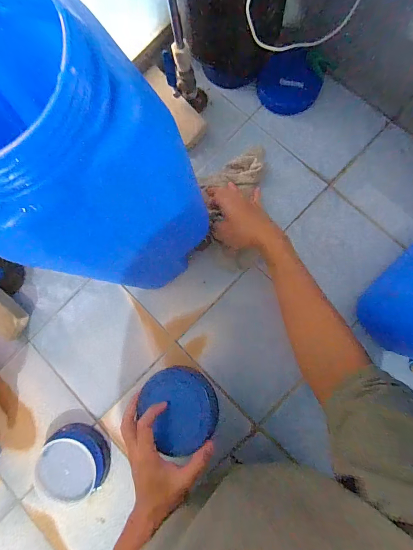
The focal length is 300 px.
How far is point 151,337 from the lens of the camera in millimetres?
548

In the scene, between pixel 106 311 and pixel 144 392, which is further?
pixel 106 311

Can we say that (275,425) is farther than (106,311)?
No

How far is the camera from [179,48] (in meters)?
0.471

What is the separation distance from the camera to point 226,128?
588 millimetres

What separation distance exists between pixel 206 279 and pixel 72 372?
0.999 ft

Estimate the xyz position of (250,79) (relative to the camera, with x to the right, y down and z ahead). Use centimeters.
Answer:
(8.4, -37.3, 57.2)

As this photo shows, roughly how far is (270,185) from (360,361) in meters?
0.346

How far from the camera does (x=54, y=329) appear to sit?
569 mm

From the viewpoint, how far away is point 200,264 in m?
0.548

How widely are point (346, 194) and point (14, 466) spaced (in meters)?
0.765

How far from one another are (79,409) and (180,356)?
21.0 centimetres

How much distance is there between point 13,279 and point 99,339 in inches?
7.74

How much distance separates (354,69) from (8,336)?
0.791 metres

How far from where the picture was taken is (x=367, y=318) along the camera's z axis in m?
0.499

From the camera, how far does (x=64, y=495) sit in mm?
510

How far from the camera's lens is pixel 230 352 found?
54.3 centimetres

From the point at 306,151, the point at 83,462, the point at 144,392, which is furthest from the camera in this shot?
the point at 306,151

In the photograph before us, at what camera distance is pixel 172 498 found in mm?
384

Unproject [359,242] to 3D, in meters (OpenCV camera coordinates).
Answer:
(0.273, -0.058, 0.534)

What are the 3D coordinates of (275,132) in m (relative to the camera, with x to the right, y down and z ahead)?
(0.130, -0.271, 0.571)

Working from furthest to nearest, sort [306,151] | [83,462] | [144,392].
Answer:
[306,151], [83,462], [144,392]
